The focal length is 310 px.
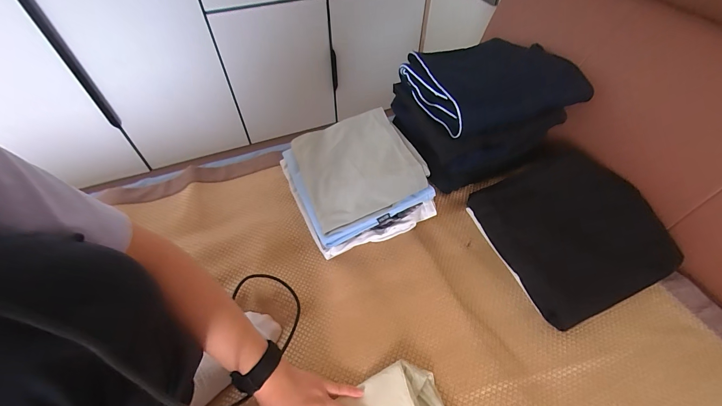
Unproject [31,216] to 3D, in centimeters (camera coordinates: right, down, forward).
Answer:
(-23.6, 0.9, 22.5)

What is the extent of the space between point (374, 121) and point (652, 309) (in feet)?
1.90

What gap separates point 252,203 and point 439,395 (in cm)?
47.1

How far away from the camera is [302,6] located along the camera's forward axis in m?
1.02

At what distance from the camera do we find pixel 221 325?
361mm

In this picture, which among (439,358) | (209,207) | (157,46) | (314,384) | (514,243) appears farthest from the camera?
(157,46)

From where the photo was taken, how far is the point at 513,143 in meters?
0.59

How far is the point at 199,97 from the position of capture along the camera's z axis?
124.5 centimetres

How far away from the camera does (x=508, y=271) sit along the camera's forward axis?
0.54 m

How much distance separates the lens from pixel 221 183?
0.67 meters

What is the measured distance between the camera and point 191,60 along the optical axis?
115.3 centimetres

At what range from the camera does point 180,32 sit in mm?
1075

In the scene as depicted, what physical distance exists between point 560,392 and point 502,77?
0.52 m

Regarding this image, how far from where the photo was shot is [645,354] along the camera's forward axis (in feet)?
1.49

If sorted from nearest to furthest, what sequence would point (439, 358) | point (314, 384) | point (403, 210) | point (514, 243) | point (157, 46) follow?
point (314, 384)
point (439, 358)
point (514, 243)
point (403, 210)
point (157, 46)

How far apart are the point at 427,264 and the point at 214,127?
115.3 centimetres

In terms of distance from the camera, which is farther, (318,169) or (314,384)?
(318,169)

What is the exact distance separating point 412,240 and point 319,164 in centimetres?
23.5

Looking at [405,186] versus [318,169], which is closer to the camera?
[405,186]

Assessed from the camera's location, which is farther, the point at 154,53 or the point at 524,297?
the point at 154,53

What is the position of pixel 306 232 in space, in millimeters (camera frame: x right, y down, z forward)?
(-104, 56, 593)

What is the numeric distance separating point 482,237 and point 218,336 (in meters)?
0.46

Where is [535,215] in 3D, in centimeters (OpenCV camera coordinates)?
(28.1, 2.0, 50.5)
